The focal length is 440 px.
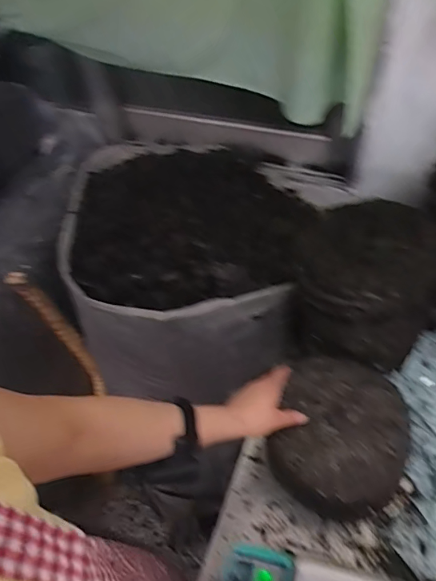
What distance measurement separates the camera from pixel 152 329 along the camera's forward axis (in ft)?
2.369

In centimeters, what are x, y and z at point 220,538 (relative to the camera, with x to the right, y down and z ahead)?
(0.4, 37.5, 65.2)

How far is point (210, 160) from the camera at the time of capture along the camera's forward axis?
0.977 metres

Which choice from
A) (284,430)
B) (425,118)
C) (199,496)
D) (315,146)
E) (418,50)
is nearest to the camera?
(284,430)

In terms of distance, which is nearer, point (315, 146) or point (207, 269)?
point (207, 269)

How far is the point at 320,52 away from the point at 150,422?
0.642m

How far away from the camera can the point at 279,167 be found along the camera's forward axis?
1.000 m

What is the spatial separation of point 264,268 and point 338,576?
0.463 metres

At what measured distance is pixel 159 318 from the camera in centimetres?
68.9

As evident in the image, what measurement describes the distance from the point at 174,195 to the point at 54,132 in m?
0.437

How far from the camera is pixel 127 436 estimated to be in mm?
462

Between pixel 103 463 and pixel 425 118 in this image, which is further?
pixel 425 118

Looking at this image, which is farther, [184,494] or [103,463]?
[184,494]

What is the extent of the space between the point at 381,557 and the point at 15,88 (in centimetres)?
121.9

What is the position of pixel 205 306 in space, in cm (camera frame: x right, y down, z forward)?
(-2.0, 2.6, 70.2)

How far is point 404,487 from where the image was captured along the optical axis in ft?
2.201

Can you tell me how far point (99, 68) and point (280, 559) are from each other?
1006 millimetres

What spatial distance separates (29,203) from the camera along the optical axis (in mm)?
939

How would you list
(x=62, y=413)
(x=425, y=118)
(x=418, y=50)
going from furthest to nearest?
(x=425, y=118) > (x=418, y=50) > (x=62, y=413)

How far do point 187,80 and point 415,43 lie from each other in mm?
448

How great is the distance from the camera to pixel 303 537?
2.091 ft

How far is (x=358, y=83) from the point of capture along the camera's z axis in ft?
2.523

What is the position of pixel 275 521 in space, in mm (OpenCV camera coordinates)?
(87, 351, 657)
